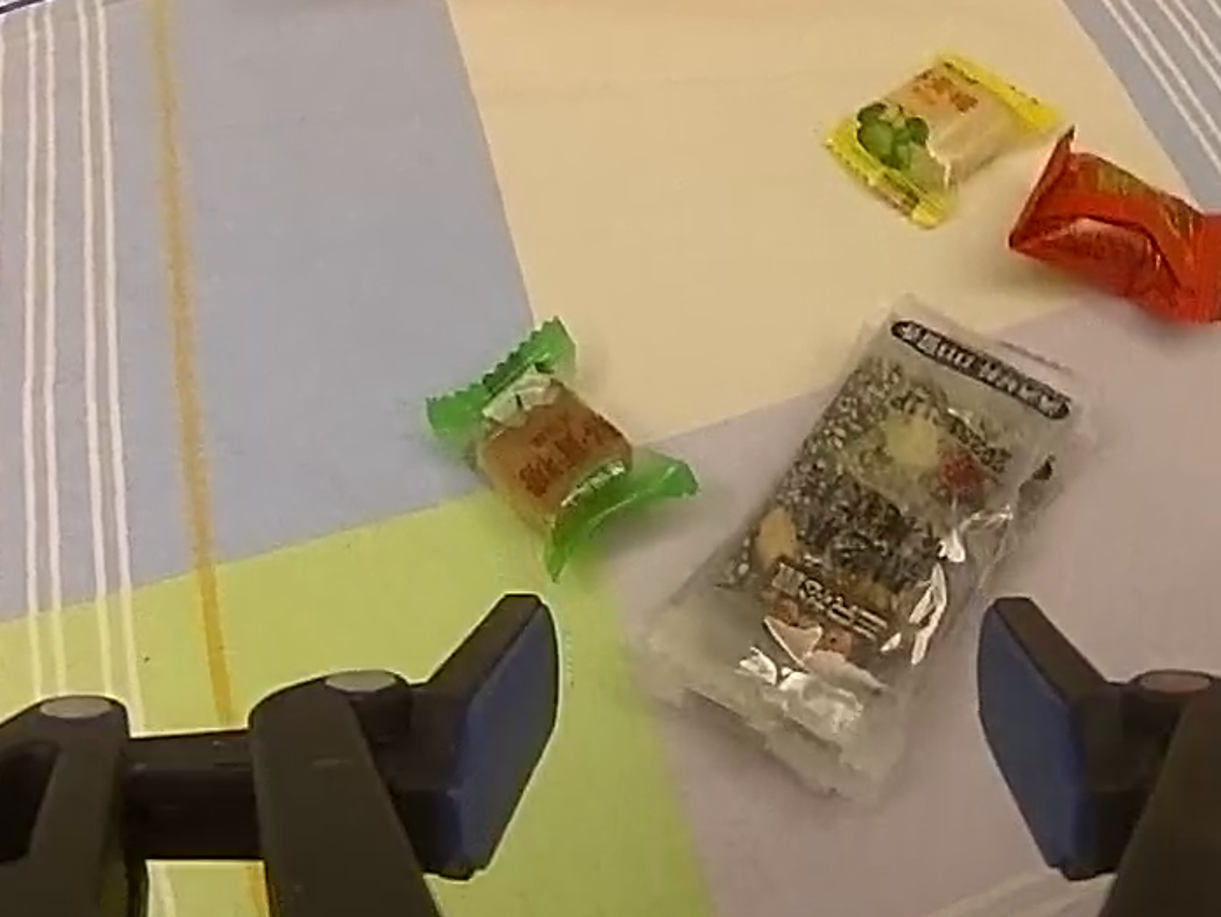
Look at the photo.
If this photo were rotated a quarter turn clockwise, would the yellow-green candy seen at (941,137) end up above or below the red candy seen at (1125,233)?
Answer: above
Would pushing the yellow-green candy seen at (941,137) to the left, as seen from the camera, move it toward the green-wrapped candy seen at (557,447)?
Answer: yes
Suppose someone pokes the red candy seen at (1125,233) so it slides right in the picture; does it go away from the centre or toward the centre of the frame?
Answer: away from the centre
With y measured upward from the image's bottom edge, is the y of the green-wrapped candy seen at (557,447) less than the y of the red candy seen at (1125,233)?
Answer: yes
